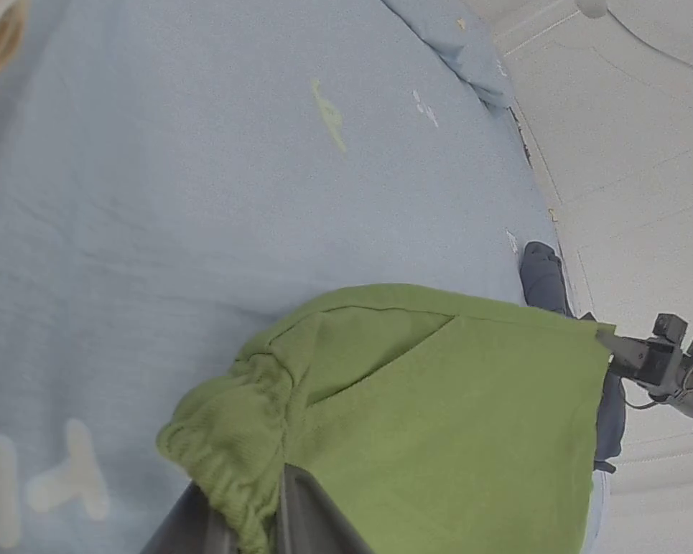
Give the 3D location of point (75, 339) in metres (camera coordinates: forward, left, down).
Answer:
(0.077, 0.067, 0.016)

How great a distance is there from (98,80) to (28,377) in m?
0.102

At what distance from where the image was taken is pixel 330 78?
23.5 centimetres

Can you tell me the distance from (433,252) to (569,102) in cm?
105.5

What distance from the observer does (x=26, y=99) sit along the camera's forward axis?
79mm

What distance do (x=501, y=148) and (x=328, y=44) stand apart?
54.8cm

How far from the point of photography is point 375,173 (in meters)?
0.236

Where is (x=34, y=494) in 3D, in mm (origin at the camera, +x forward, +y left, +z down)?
(58, 68, 51)

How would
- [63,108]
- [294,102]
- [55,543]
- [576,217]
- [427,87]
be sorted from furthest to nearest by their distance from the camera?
[576,217] > [427,87] > [294,102] > [63,108] > [55,543]

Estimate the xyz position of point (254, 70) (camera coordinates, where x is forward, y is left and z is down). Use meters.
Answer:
(0.172, 0.043, -0.107)

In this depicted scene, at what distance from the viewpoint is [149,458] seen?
3.29 inches

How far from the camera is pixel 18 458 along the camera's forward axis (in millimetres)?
57

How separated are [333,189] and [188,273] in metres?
0.102

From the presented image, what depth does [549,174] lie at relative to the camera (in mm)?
1018

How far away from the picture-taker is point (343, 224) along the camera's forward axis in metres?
0.188

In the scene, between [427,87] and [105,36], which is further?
[427,87]

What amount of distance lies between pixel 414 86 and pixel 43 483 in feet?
1.440

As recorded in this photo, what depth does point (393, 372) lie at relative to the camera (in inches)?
6.42

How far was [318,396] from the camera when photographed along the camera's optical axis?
13.3cm

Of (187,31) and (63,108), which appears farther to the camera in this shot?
(187,31)

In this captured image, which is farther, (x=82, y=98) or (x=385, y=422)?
(x=385, y=422)

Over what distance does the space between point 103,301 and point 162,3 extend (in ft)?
0.483

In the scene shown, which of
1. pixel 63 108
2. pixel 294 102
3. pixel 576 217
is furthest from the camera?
pixel 576 217
